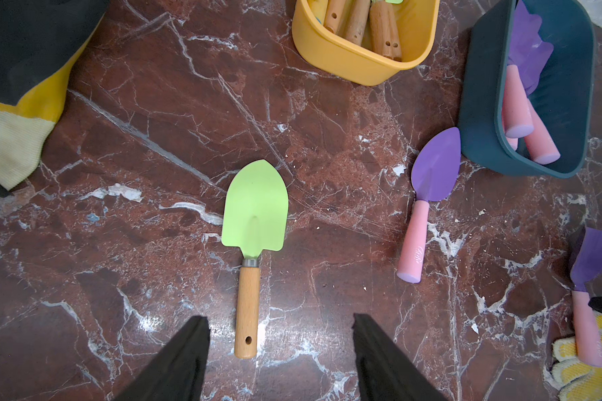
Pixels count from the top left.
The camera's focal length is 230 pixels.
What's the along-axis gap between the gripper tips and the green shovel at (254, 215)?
It's 161 millimeters.
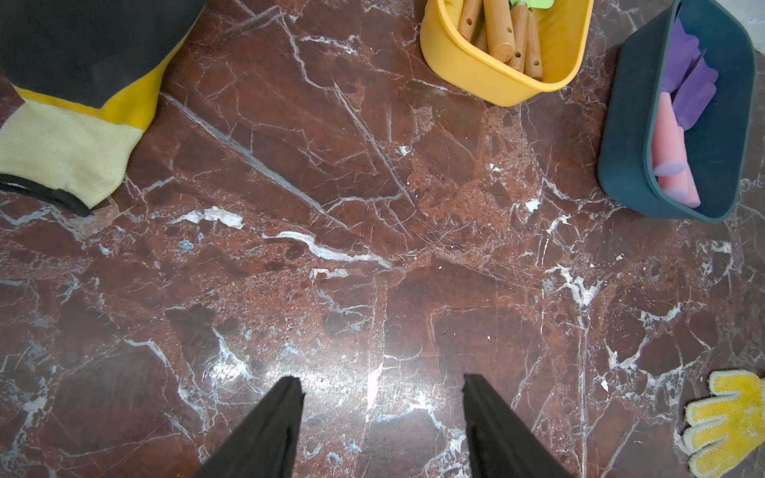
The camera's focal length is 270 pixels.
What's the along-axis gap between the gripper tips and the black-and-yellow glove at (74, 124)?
It's 158 millimeters.
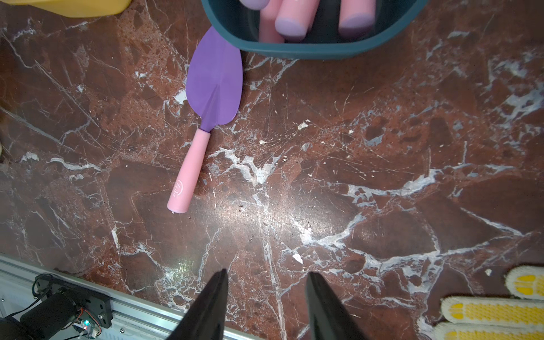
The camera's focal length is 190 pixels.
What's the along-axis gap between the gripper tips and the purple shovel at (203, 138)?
It's 162 millimeters.
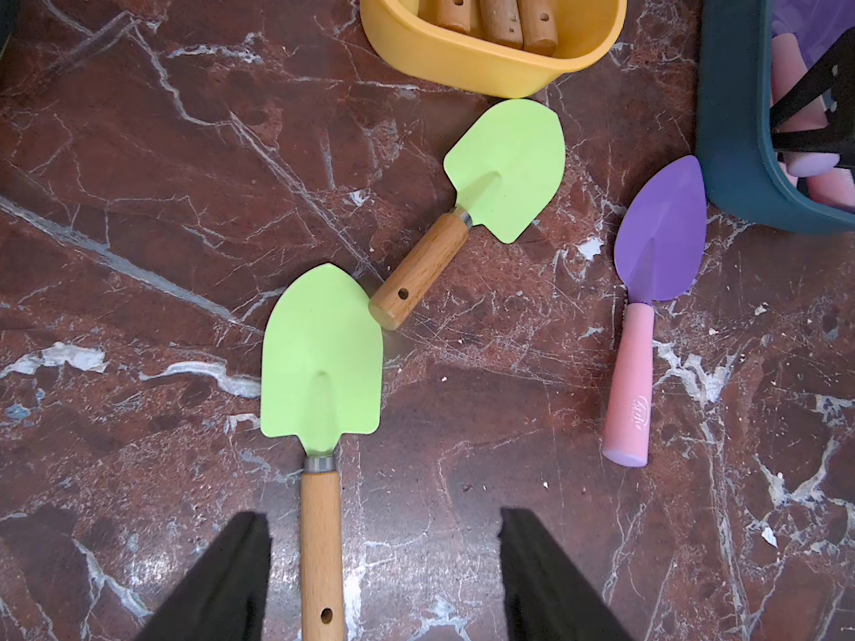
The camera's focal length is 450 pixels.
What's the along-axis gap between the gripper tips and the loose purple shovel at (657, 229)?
It's 248 millimeters.
